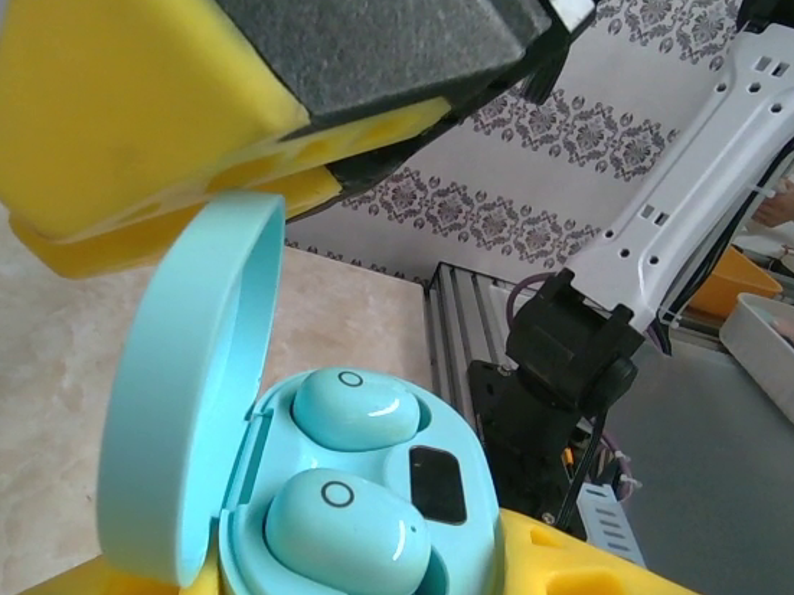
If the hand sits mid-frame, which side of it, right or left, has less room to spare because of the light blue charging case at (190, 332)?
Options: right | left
left
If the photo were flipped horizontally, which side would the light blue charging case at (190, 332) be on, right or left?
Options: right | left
right
